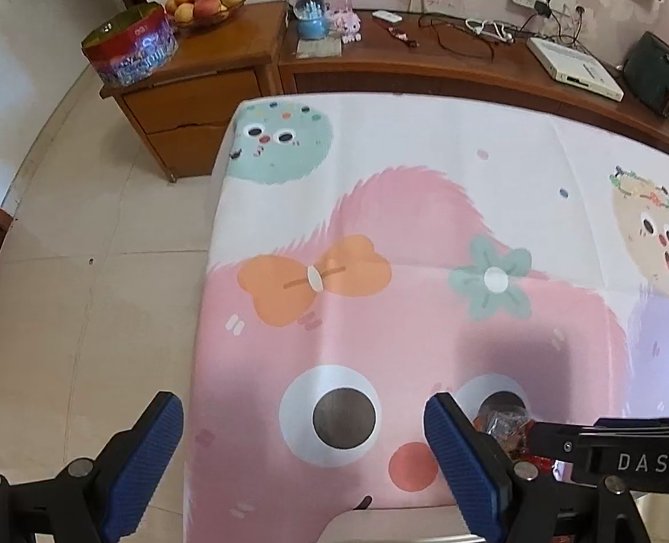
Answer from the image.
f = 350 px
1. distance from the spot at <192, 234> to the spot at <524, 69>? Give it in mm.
My estimate is 1171 millimeters.
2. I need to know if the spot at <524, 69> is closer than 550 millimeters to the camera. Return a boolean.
False
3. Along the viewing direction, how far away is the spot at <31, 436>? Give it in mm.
Looks like 759 millimeters.
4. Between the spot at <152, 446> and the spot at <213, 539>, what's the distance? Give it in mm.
Approximately 162 millimeters.
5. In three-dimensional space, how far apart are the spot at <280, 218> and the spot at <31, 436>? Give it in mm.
Straight line: 1256 millimeters.
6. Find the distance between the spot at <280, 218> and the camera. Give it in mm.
Looks like 270 millimeters.
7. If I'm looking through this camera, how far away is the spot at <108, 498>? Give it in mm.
That's 54 millimeters.
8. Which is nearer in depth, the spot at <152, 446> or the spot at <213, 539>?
The spot at <152, 446> is nearer the lens.
